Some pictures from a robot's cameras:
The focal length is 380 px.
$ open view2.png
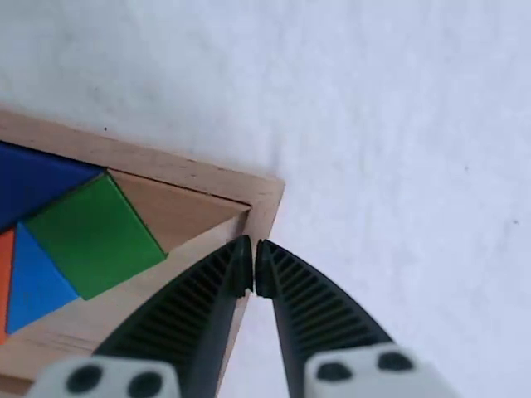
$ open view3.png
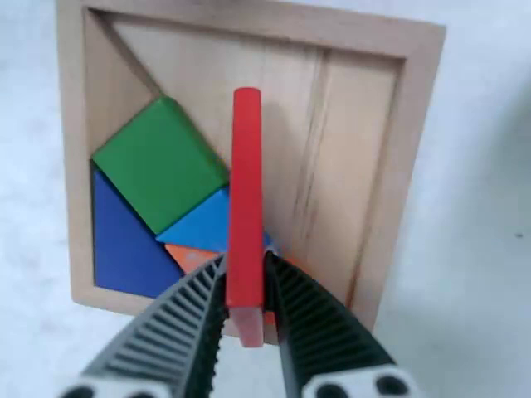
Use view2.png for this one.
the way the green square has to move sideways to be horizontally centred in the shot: right.
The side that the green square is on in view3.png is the left.
